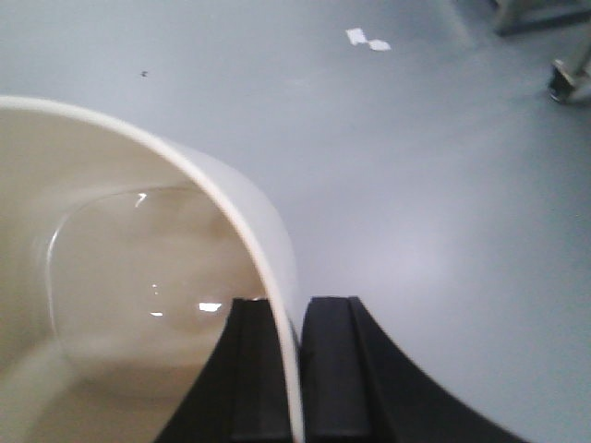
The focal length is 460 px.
**Compared with the point at (405, 204), is the point at (71, 391) farther from the camera?**
No

**Which one is closer to the lens, the point at (261, 126) or the point at (141, 419), in this image?**
The point at (141, 419)

**Let me check the distance from the point at (71, 391) to the white bin at (121, 278). No need to be exact.**
About 6 cm

**Check whether the distance from the camera to the white bin at (121, 278) is below 40 cm.**
Yes

**Estimate the distance between the camera and the point at (100, 357). No need to be exact.**
About 23 cm

**How far off is the point at (326, 285) from whoever took this picture? No need to be exact.**
About 122 cm

